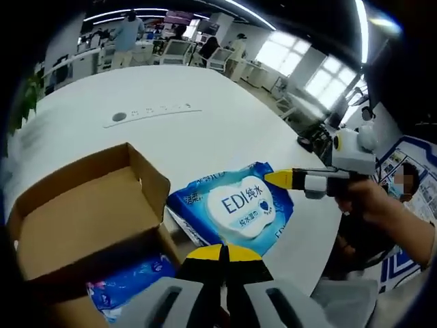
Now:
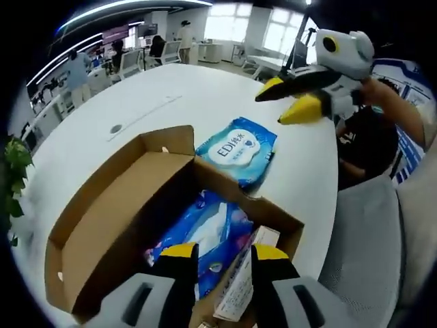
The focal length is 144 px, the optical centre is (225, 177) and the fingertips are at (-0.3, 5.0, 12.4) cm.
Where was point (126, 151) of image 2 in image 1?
[108, 156]
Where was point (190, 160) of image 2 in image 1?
[154, 227]
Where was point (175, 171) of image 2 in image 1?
[135, 231]
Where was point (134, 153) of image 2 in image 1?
[116, 162]
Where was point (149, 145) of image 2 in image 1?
[132, 161]
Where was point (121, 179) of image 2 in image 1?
[91, 185]
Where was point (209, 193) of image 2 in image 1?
[167, 262]
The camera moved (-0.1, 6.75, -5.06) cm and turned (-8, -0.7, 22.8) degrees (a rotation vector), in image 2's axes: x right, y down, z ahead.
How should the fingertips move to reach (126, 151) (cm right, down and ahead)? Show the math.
Same point in image 1: (108, 156)
Lens distortion: too large to triangulate
Depth by eye ≈ 22.1 cm
Right of the camera ≈ -18.5 cm
Down from the camera ≈ -5.0 cm
Offset = (right, down, depth) - fingertips = (-18.5, -5.0, 22.1) - (-0.3, 5.0, 12.4) = (-18.2, -10.0, 9.7) cm
Would closing now pinch that exact spot? no
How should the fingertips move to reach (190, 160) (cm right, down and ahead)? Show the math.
Same point in image 1: (154, 227)
Lens distortion: too large to triangulate
Depth by eye ≈ 16.5 cm
Right of the camera ≈ -4.0 cm
Down from the camera ≈ -2.1 cm
Offset = (right, down, depth) - fingertips = (-4.0, -2.1, 16.5) - (-0.3, 5.0, 12.4) = (-3.7, -7.1, 4.1) cm
Would closing now pinch that exact spot? no
